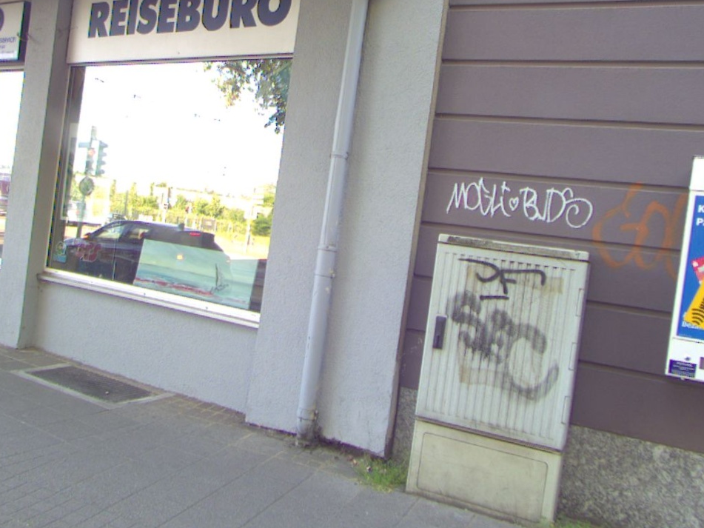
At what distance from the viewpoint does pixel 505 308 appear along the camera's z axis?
12.9 feet

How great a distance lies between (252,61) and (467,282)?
2359 mm

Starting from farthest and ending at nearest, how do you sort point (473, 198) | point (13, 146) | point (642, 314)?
point (13, 146), point (473, 198), point (642, 314)

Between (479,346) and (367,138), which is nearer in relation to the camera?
(479,346)

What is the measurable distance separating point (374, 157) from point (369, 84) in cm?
45

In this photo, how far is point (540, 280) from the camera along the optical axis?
12.8 feet

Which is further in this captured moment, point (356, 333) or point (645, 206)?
point (356, 333)

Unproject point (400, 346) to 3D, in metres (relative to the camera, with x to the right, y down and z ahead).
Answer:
(0.27, 0.47, 4.39)

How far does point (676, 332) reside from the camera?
3.86 metres

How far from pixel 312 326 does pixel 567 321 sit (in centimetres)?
154

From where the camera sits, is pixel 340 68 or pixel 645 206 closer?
pixel 645 206

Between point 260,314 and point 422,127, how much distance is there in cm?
174

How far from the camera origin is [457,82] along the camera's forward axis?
4392 millimetres

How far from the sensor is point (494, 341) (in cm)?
394

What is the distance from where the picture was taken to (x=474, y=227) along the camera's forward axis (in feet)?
14.2

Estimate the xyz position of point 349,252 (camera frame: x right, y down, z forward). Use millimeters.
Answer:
(-27, -73, 4575)

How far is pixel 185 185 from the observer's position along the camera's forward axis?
1017 centimetres

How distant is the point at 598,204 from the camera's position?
411 centimetres

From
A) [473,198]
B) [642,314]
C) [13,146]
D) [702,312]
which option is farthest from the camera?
[13,146]

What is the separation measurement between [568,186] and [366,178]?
1.14 m

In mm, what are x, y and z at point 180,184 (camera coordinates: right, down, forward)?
(-2448, -1090, 10206)

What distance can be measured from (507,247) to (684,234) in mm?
892

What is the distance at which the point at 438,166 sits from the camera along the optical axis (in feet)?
14.5
